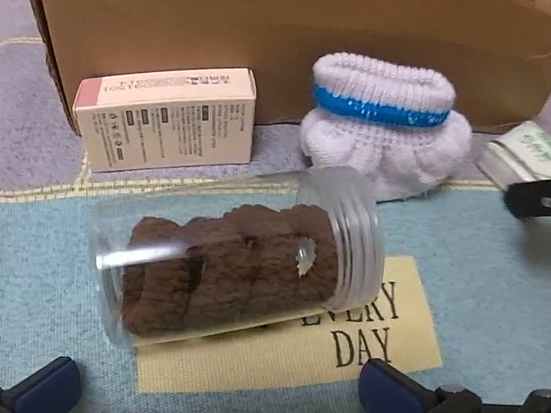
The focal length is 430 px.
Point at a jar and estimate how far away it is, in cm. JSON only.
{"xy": [204, 258], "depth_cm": 12.8}
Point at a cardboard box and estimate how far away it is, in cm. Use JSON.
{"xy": [188, 117], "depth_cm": 17.6}
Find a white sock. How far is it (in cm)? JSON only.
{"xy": [388, 122], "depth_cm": 15.9}
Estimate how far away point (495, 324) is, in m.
0.16
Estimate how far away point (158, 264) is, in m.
0.12
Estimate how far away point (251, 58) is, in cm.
17.6
